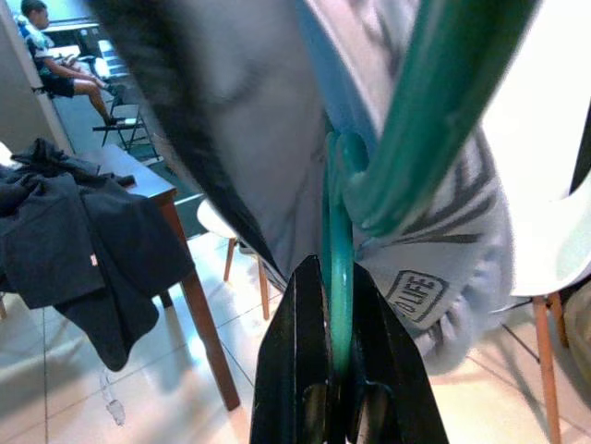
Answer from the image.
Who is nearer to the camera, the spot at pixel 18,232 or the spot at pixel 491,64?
The spot at pixel 491,64
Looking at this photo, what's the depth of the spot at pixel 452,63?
0.056 m
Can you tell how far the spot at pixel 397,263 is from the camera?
0.117 m
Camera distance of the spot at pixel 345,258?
0.077 m
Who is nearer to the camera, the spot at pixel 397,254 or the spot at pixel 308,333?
The spot at pixel 308,333
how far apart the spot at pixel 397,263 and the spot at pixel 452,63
0.072 m
